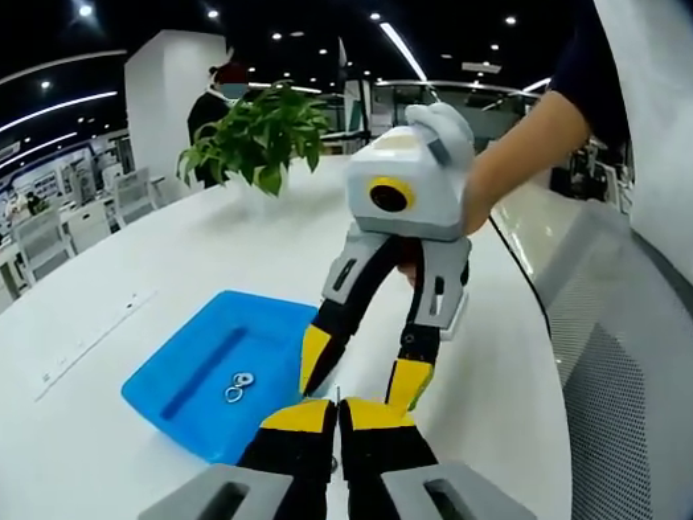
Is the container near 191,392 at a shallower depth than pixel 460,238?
no
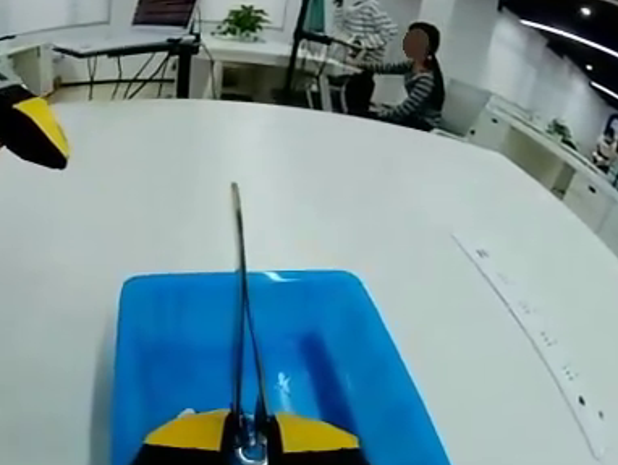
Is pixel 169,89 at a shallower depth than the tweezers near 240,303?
no
